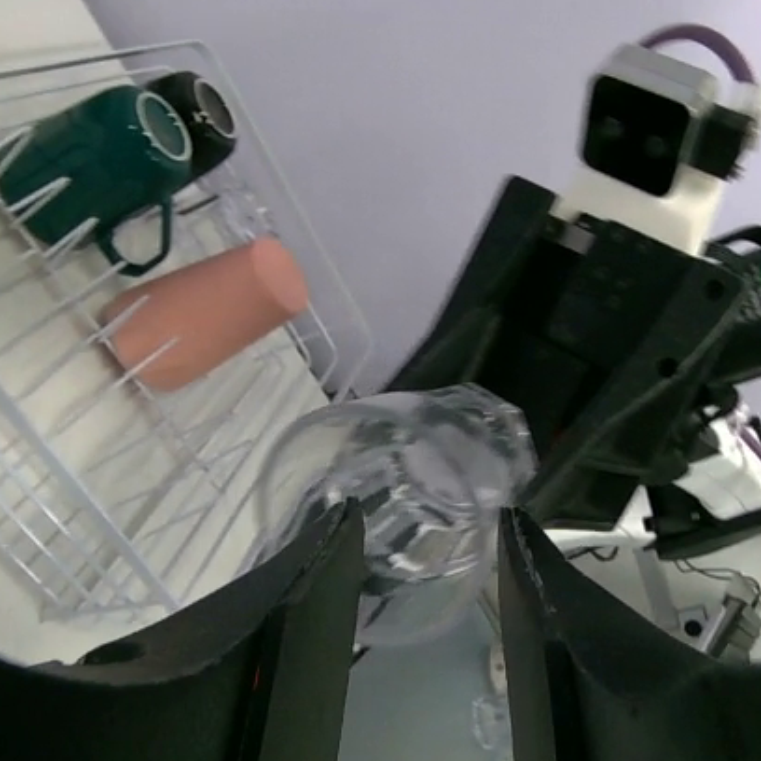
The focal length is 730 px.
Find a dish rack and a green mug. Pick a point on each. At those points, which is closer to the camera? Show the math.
Dish rack: at (107, 484), depth ≈ 52.4 cm
Green mug: at (118, 148), depth ≈ 46.5 cm
Depths: 46.5 < 52.4
Closer to the camera: green mug
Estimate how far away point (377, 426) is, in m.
0.19
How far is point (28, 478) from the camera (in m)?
0.47
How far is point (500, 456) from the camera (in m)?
0.21
